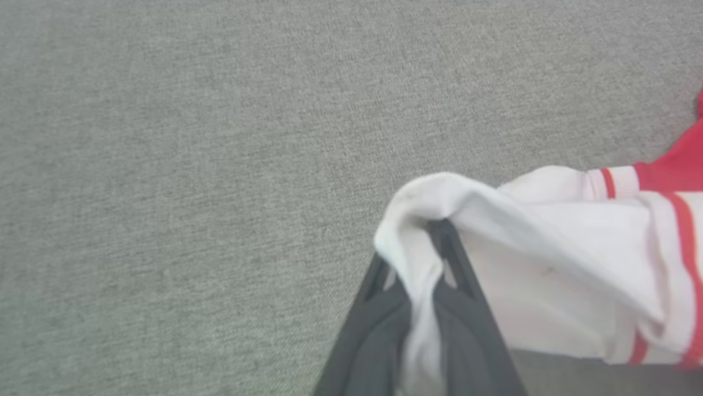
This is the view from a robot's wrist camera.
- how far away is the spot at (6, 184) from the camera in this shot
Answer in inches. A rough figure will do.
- Approx. 8 inches
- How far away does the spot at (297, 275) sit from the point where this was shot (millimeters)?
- Approx. 158 millimeters
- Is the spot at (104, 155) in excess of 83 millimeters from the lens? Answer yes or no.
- Yes
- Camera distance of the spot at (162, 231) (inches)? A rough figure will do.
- Approx. 7 inches
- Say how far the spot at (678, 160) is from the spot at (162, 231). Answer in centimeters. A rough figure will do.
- Approx. 20 centimeters
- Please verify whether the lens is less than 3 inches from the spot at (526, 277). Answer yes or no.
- No
